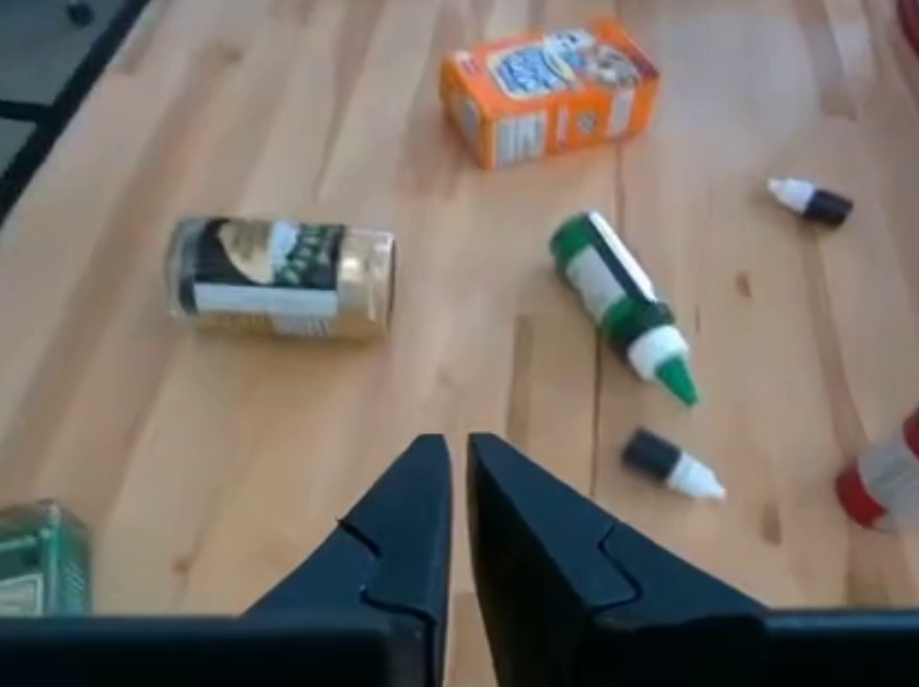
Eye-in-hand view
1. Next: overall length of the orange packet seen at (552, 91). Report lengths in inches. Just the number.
5.2
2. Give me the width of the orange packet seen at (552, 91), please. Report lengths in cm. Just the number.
8.2
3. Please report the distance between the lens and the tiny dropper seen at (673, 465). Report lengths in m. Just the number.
0.329
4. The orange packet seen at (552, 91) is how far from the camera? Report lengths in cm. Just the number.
43.9
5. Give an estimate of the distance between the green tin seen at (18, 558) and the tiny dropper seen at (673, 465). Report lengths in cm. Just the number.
28.2
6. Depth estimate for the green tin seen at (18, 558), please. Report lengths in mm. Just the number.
279
